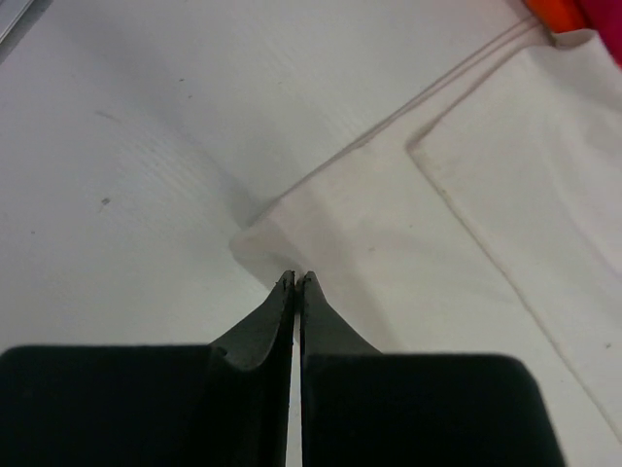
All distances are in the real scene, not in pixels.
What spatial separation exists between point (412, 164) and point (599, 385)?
0.237m

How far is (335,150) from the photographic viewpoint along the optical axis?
0.725ft

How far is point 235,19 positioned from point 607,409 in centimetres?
38.8

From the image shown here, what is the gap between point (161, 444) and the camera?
0.030 m

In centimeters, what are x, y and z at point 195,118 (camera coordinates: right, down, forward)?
(-6.7, -6.6, 20.9)

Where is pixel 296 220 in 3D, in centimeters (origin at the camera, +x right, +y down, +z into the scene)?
(-1.2, -1.0, 23.1)

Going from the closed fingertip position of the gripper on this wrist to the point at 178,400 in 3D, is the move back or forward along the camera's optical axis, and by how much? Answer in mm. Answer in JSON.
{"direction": "back", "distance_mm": 116}

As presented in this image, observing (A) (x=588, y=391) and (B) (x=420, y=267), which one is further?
(A) (x=588, y=391)

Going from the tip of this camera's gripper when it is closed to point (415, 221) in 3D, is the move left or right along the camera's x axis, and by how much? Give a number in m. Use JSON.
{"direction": "right", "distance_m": 0.070}

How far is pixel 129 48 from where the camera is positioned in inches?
7.71

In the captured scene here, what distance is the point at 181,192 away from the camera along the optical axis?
0.220 meters

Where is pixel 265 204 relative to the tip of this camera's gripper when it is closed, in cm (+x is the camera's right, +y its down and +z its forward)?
(-2.3, -4.3, 7.9)

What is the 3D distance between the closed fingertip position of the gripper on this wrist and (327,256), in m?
0.093

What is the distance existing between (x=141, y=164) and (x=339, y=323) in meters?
0.169

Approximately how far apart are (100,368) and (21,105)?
230 mm

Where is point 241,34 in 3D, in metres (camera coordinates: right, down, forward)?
(-0.040, -0.107, 0.199)

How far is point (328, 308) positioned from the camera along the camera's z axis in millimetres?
109

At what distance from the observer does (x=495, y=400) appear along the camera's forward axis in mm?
32

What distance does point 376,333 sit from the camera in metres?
0.260

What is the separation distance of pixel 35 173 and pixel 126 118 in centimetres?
6.1

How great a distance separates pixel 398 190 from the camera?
0.759 feet

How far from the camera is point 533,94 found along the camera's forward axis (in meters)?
0.219

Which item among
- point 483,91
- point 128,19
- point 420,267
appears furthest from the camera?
point 420,267

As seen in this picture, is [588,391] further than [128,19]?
Yes

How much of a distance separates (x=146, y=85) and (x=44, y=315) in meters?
0.157

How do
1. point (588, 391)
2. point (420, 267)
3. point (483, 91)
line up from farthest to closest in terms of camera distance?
point (588, 391)
point (420, 267)
point (483, 91)

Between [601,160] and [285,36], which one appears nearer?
[285,36]
